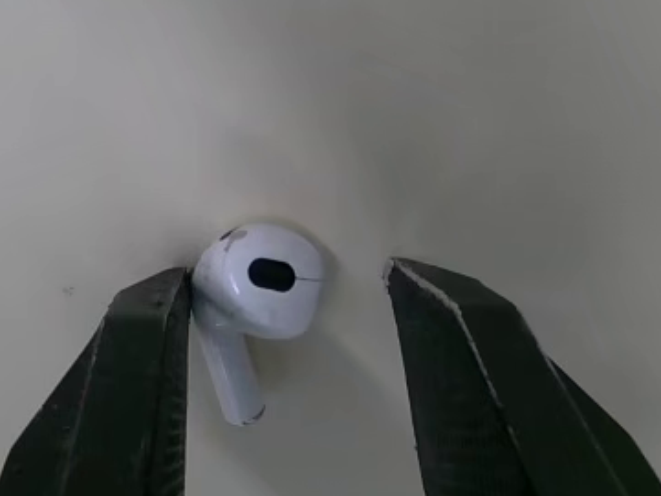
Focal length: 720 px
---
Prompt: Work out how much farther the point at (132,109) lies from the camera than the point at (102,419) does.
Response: 1.4 inches

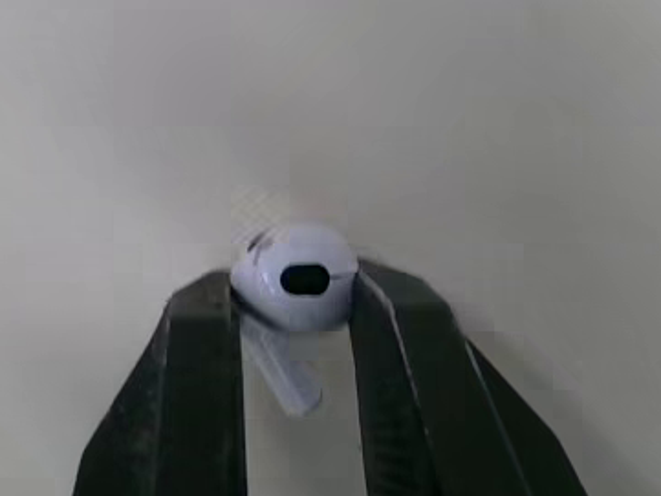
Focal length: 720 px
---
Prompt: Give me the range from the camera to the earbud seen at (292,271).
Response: 3.7 inches

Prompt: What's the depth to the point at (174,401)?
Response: 2.7 inches

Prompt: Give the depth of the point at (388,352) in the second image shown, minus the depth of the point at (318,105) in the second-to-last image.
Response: -0.9 inches

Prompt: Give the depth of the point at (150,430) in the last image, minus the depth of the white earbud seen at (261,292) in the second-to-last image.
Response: -1.3 inches

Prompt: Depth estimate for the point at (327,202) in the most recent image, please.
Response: 4.6 inches

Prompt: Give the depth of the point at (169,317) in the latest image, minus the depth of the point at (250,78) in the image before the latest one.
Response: -0.9 inches

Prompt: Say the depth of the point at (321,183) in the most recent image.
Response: 4.6 inches

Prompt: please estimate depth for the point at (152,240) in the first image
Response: 4.2 inches

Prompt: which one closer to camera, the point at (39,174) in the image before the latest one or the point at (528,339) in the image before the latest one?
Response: the point at (528,339) in the image before the latest one

